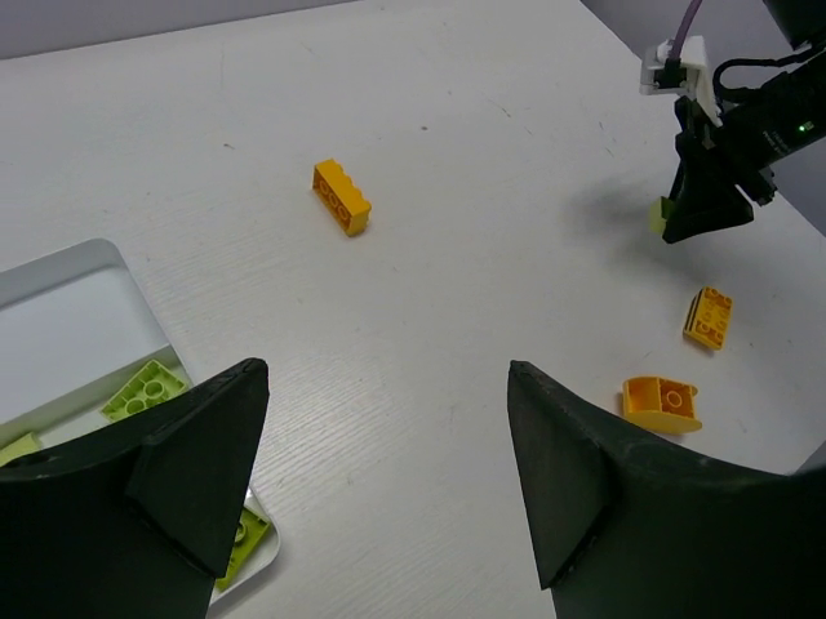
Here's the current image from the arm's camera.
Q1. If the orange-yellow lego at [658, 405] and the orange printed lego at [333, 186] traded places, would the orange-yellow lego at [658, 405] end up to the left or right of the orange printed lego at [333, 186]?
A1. Left.

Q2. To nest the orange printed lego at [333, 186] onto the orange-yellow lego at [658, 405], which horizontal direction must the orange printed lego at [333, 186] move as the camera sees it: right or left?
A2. Right.

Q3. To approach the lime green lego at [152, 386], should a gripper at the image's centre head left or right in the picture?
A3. Left.

